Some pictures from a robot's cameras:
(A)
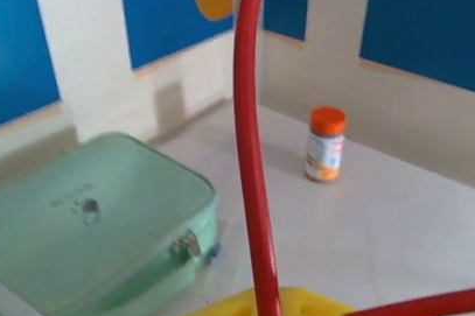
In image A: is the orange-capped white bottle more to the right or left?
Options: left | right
right
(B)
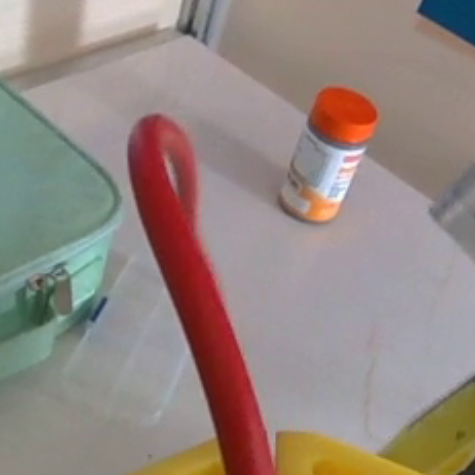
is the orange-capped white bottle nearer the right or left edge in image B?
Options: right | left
right
